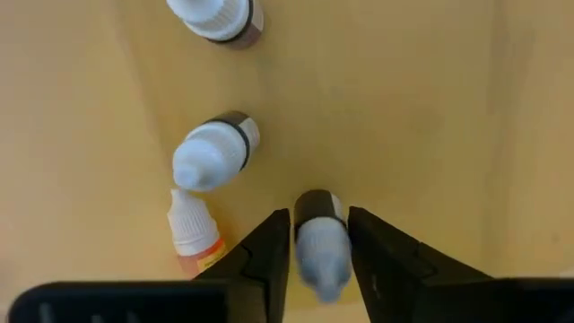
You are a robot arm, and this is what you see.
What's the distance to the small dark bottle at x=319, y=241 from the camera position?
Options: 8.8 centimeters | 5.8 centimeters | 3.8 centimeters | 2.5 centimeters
8.8 centimeters
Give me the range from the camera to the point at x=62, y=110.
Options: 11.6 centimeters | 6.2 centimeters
11.6 centimeters
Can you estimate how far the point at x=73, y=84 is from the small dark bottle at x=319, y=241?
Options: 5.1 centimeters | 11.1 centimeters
11.1 centimeters
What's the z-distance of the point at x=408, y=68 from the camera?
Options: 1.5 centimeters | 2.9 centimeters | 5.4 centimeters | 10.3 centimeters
10.3 centimeters
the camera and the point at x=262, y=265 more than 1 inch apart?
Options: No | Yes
Yes
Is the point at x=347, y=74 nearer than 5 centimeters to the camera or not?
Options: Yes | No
No
